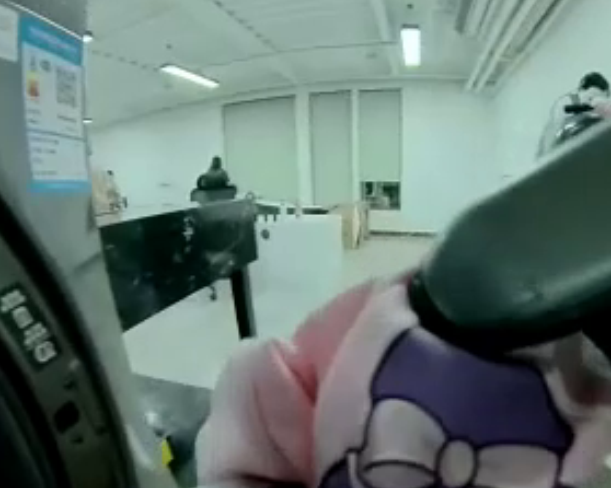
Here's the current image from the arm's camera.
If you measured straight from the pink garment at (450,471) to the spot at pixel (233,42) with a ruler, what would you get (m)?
4.848

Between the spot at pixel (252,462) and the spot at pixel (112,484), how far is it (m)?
0.213

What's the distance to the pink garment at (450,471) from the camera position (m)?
0.055

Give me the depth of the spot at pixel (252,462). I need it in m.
0.087

